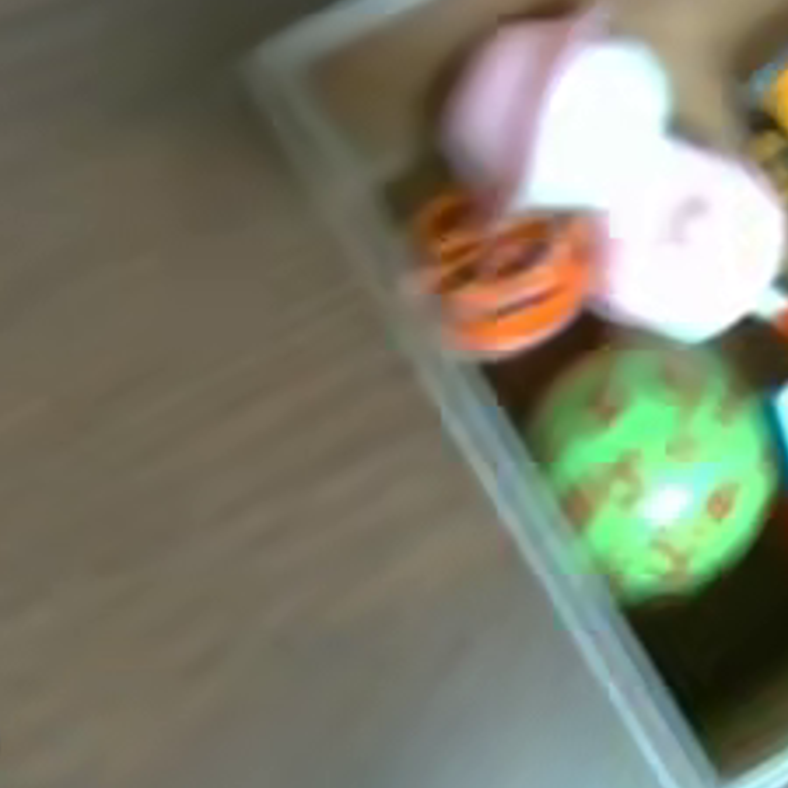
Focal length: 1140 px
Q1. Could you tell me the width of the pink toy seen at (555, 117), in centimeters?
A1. 5.7 centimeters

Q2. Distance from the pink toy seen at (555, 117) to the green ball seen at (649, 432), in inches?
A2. 3.1 inches

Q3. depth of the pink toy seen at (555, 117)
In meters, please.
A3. 0.279 meters

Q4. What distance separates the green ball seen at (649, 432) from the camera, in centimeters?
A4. 27.1 centimeters

